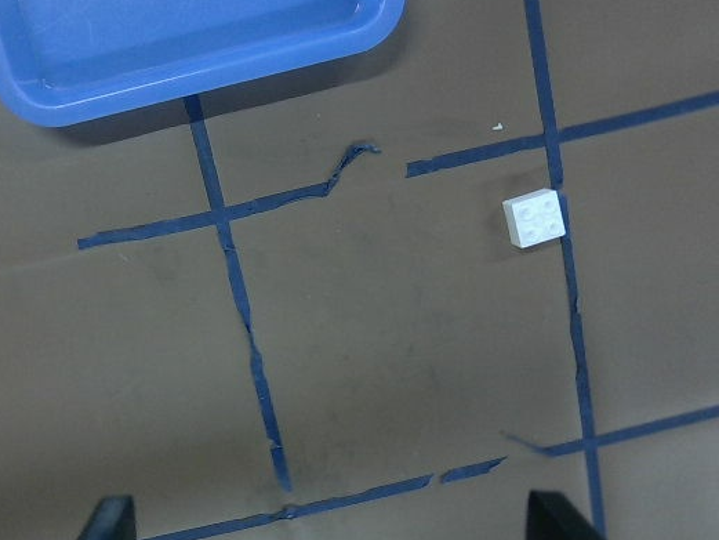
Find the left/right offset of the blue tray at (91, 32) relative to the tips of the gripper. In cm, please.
Roughly 13.8 centimetres to the left.
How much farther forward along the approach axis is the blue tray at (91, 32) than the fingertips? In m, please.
Roughly 0.277 metres.
